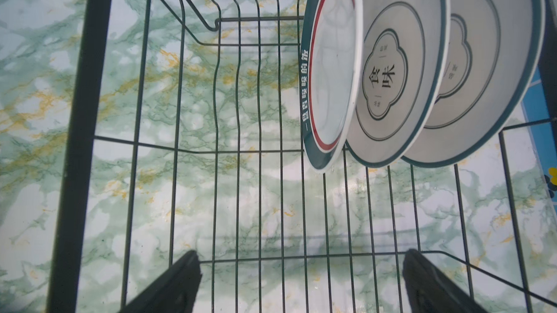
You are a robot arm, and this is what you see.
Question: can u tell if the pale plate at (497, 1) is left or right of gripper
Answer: Going by the photo, right.

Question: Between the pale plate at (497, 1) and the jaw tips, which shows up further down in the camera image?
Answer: The jaw tips are further down in the camera image.

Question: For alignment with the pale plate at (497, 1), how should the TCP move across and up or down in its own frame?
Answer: You'd move 13.5 centimeters right and 10.5 centimeters up.

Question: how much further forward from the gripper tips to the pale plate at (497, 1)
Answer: Close to 10.5 centimeters.

